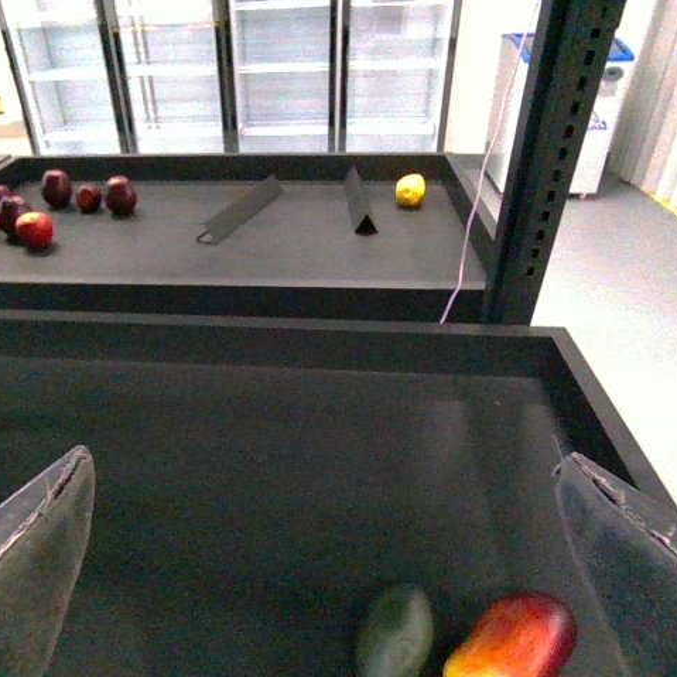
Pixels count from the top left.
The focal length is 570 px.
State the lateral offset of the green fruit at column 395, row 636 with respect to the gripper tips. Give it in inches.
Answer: That's 3.2 inches to the right.
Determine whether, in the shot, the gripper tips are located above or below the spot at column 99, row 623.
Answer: The gripper tips appear above the spot at column 99, row 623 in the shot.
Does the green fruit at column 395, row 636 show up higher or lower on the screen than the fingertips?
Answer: In the picture, the green fruit at column 395, row 636 appears lower than the fingertips.
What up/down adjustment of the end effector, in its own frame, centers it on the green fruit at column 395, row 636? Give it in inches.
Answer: Go 13.5 inches down.
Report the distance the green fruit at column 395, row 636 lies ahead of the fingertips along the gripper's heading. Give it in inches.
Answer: 7.3 inches forward.
